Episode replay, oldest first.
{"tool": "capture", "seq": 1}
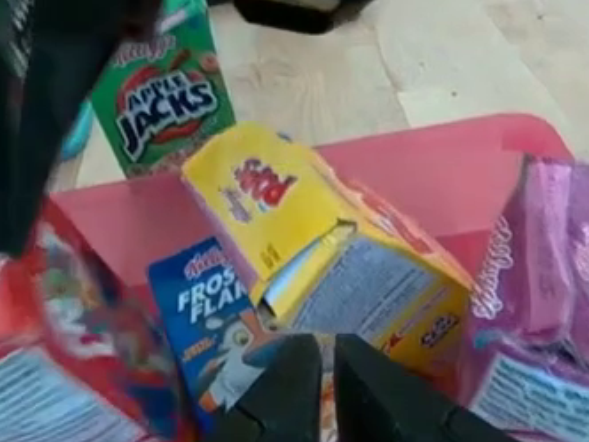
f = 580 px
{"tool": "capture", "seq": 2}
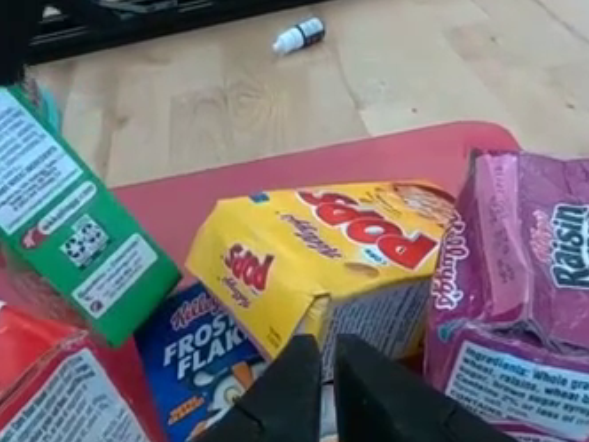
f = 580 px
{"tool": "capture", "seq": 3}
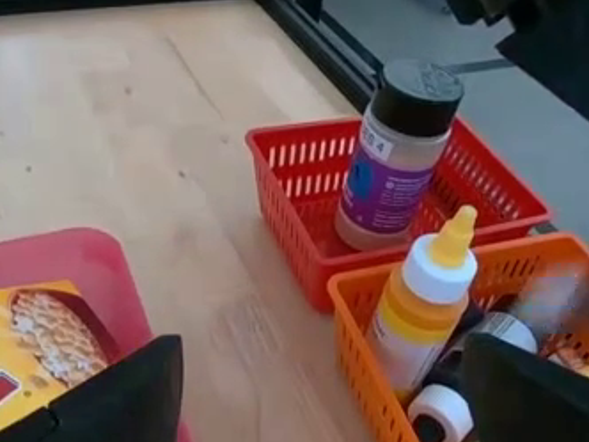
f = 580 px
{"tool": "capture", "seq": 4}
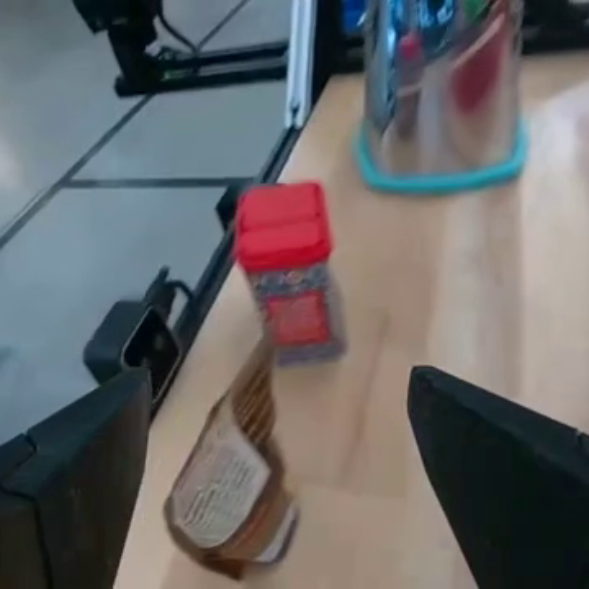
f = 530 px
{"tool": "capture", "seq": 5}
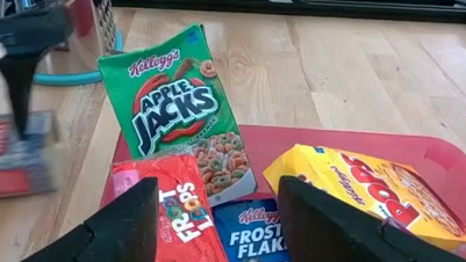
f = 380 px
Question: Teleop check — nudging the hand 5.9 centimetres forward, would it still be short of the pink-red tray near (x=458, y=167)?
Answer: Yes.

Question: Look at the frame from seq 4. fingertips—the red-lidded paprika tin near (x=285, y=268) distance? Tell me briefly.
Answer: roughly 14.9 centimetres

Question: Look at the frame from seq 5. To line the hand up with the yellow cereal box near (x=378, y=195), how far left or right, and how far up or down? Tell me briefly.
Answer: Approximately 11.1 centimetres to the right and 6.5 centimetres down.

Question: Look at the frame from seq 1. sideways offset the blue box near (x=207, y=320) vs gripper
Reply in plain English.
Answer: Roughly 3.6 centimetres to the left for the blue box near (x=207, y=320).

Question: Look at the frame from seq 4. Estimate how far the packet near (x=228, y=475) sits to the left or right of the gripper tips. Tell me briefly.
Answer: Approximately 1.0 centimetres to the left.

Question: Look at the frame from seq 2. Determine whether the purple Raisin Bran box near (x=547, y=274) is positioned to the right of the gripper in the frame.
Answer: Yes.

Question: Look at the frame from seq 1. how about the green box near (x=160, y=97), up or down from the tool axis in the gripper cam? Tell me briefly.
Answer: Go up to aim at the green box near (x=160, y=97).

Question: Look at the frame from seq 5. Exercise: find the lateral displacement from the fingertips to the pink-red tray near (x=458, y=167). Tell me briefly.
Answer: Looks like 18.9 centimetres to the right.

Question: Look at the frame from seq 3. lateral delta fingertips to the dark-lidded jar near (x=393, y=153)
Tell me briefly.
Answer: That's 5.7 centimetres to the right.

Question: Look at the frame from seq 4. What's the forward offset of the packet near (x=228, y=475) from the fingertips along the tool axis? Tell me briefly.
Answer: Estimated 5.7 centimetres.

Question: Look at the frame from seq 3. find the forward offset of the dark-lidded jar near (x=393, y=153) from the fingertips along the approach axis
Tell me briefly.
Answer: The dark-lidded jar near (x=393, y=153): 21.0 centimetres.

